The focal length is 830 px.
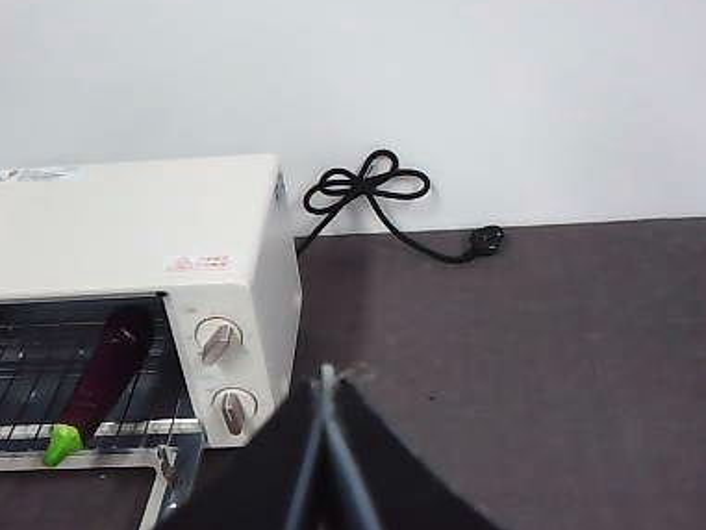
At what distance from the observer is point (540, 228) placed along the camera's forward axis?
1030 mm

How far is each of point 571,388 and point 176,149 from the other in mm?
522

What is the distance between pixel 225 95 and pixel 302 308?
26.1 centimetres

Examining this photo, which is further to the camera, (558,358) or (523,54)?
(523,54)

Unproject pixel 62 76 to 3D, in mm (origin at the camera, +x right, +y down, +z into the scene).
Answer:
(-332, -215, 938)

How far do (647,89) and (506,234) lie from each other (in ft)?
0.749

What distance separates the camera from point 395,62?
3.019ft

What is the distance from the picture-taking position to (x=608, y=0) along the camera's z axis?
0.878 meters

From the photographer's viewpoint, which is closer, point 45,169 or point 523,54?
point 45,169

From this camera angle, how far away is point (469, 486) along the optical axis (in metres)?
0.715

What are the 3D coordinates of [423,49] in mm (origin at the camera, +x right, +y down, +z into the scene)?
(77, -237, 911)

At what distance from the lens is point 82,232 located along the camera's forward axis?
69.5cm

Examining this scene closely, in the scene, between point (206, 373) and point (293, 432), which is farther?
point (206, 373)

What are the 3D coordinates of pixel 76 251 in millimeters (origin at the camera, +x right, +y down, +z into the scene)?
(-224, -11, 671)

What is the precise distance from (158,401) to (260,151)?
14.11 inches

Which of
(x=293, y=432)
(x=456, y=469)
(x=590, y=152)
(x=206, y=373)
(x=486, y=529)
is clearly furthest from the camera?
(x=590, y=152)

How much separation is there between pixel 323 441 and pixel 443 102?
0.870 m

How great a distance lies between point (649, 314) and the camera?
0.883 meters

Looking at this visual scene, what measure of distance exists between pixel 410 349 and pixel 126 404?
0.948 feet

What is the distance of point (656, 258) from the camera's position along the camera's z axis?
96.2 centimetres

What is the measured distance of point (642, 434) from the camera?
0.752 m

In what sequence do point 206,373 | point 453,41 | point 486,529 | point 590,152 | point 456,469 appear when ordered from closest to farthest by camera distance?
point 486,529 → point 206,373 → point 456,469 → point 453,41 → point 590,152

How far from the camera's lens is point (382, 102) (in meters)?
0.949
